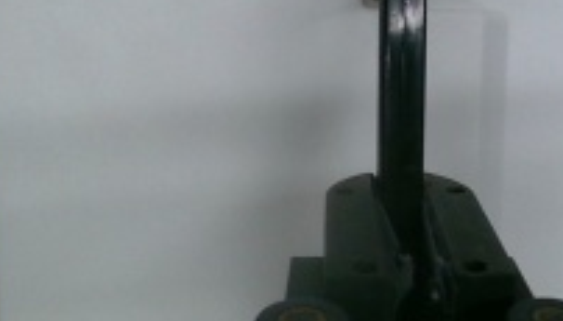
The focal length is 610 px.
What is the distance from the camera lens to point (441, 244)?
0.085 m

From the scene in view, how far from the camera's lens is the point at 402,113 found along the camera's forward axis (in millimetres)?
93

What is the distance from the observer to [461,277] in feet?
0.249

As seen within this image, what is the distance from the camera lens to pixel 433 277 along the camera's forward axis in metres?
0.084

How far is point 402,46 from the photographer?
0.299 feet

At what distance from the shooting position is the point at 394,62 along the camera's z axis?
9.2cm

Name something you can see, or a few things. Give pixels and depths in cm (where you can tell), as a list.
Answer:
- lid [163, 132]
- handle [399, 62]: 9.2 cm
